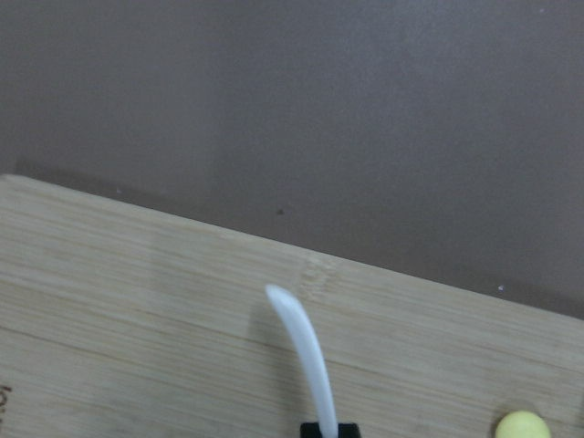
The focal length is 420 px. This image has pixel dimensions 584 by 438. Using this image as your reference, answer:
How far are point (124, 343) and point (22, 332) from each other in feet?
0.145

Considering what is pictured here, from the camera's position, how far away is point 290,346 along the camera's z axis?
0.177 m

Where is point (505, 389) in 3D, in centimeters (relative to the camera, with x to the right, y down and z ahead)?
(9.0, 7.2, 17.7)

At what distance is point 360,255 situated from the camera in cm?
19.3

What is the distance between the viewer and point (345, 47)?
0.192 meters

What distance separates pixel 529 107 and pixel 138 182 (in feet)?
0.599

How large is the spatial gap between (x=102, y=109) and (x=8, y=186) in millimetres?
52

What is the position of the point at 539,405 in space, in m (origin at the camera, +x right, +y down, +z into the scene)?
(0.104, 0.079, 0.177)

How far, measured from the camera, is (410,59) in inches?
7.56

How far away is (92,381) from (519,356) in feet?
0.595

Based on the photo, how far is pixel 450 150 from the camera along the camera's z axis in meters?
0.192

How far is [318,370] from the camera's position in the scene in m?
0.161

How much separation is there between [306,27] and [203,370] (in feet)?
0.519

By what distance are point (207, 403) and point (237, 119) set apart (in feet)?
0.411

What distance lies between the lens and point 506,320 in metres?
0.177

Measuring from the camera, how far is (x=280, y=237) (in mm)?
193

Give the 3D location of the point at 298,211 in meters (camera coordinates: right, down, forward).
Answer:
(0.003, -0.003, 0.193)

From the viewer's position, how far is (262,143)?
0.193 meters
